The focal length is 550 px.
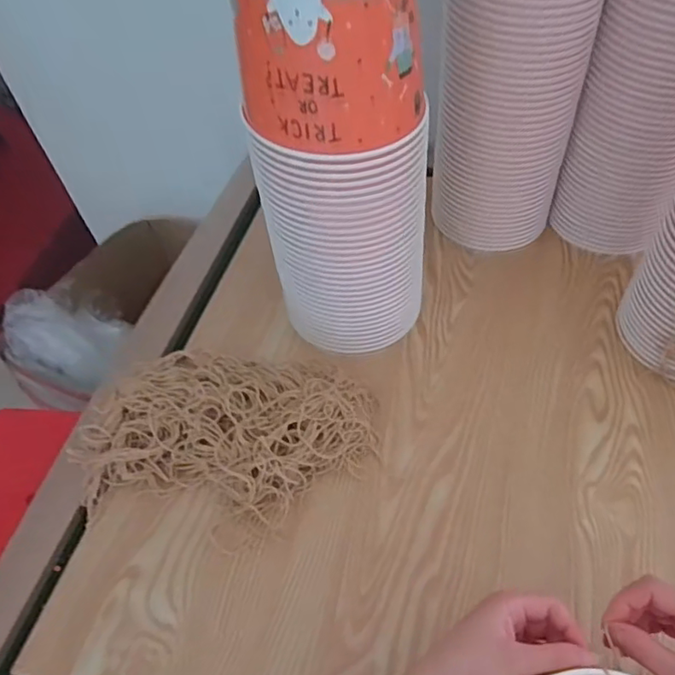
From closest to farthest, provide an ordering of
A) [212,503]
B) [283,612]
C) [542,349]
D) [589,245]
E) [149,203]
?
[283,612], [212,503], [542,349], [589,245], [149,203]

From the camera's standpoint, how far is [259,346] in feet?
2.176

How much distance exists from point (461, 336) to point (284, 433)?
9.93 inches

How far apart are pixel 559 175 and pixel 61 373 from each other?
0.817 meters

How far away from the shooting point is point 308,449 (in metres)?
0.538

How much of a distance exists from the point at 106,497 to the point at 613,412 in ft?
1.750

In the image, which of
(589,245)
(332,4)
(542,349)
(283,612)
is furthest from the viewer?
(589,245)

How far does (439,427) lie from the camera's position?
1.888ft

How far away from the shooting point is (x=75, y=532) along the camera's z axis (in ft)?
1.783

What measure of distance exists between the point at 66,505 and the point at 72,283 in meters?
0.647

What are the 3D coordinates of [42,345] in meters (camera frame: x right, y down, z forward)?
(-0.454, 0.025, 0.968)

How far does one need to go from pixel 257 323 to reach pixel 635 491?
46.8 cm

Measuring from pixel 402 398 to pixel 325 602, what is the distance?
9.08 inches

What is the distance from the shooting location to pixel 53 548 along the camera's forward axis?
0.537 m

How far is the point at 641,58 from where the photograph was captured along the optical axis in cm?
59.8

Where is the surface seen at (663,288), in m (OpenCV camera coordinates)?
(0.347, -0.053, 0.557)

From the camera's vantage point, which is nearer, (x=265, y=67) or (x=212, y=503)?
(x=265, y=67)

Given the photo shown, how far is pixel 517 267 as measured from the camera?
740mm

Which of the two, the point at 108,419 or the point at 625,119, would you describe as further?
the point at 625,119

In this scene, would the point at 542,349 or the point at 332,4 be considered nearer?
the point at 332,4

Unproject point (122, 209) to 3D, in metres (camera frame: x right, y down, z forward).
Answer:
(-0.430, -0.247, 1.300)

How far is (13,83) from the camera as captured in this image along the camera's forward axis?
1.128 metres

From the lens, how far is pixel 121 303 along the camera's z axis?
45.58 inches
